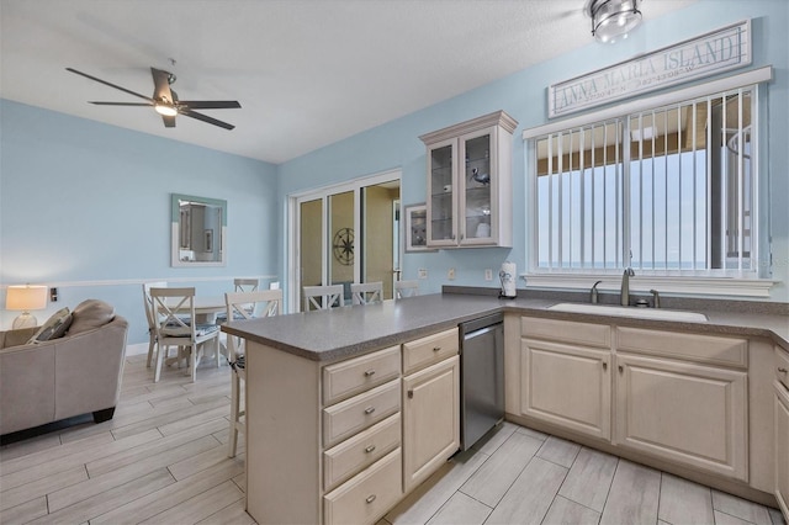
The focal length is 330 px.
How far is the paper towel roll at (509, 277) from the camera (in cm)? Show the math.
Edge pixels: (508, 261), (508, 298)
True span ≈ 29.5 cm
Span in pixels = 298 - 261 = 37 px
Depth = focal length · true span / span in pixels = 330 · 29.5 / 37 = 263.1 cm
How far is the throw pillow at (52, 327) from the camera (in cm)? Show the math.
Edge pixels: (66, 306), (30, 344)
True span ≈ 37.4 cm
Span in pixels = √((66 - 30)² + (344 - 306)²) = 52 px
Depth = focal length · true span / span in pixels = 330 · 37.4 / 52 = 237.3 cm
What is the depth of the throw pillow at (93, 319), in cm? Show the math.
Edge pixels: (68, 330), (115, 316)
True span ≈ 37.1 cm
Span in pixels = √((115 - 68)² + (330 - 316)²) = 49 px
Depth = focal length · true span / span in pixels = 330 · 37.1 / 49 = 249.9 cm
